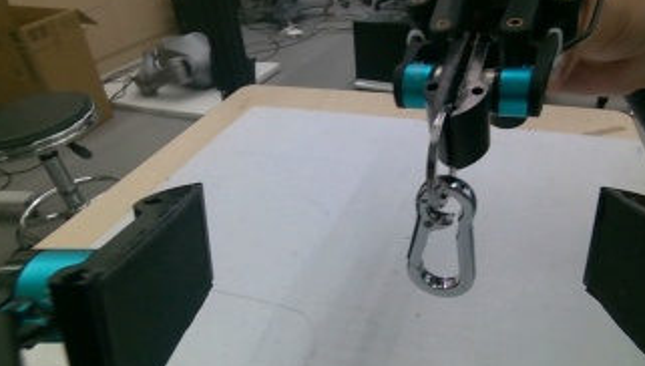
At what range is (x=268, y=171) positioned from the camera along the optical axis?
19.49 inches

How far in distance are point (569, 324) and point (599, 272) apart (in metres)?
0.254

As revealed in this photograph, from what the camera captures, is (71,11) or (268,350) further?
(71,11)

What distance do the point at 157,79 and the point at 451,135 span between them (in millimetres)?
2476

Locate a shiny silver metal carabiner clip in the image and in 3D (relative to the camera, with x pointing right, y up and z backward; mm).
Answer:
(443, 248), at (103, -56, -366)

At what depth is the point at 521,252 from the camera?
1.155 feet

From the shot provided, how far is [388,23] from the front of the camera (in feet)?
6.907

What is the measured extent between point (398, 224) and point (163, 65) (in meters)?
2.252

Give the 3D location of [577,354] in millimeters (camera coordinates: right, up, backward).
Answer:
(166, -112, -272)

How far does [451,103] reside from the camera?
0.417ft

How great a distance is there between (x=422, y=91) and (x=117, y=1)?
3.251 meters

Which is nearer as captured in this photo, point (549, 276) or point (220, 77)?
point (549, 276)

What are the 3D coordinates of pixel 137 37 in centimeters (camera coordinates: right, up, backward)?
(-125.6, 99.5, -306.2)

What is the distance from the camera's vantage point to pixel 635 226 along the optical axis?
0.072 metres

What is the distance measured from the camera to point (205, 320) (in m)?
0.331

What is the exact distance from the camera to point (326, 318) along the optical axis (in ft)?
1.051

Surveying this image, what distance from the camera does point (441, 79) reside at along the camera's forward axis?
0.440ft

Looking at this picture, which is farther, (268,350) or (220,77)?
(220,77)
